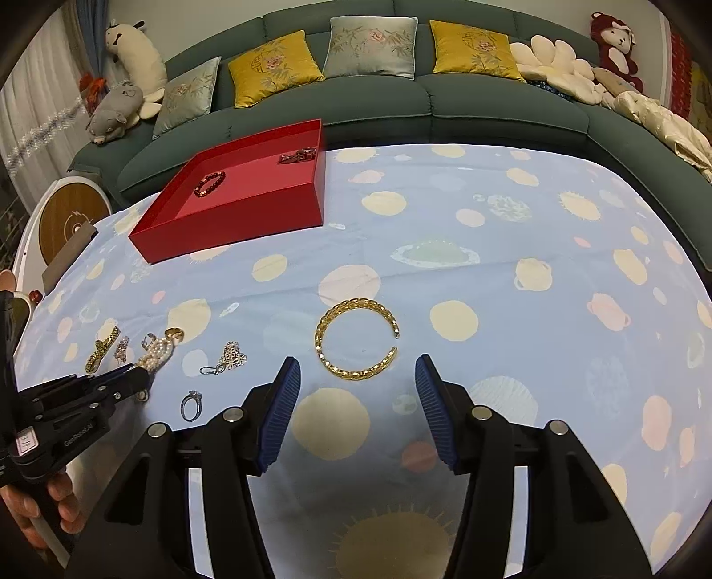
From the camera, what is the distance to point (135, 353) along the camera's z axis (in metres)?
0.197

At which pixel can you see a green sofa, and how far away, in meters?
(400, 103), 0.733 meters

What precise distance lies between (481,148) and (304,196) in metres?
0.300

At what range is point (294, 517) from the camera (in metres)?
0.112

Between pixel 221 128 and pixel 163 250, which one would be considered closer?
pixel 163 250

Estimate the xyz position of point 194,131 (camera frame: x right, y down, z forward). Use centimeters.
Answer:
(-66.8, -65.1, 84.7)

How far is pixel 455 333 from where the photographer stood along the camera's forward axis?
0.175m

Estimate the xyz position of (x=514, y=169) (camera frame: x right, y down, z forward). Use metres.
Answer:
(0.218, -0.165, 0.307)

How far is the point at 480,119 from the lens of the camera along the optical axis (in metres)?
0.715

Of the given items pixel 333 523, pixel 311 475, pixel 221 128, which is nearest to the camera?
pixel 333 523

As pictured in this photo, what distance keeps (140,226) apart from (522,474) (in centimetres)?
43.9

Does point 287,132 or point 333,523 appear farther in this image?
point 287,132

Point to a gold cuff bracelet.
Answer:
(356,340)

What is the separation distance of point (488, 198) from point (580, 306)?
0.155 m

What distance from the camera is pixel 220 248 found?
27.0cm

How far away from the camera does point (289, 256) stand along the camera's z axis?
9.66 inches

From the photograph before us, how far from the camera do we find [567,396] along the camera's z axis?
0.425ft

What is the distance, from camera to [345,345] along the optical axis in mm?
181

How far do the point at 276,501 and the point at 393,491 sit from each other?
67 millimetres
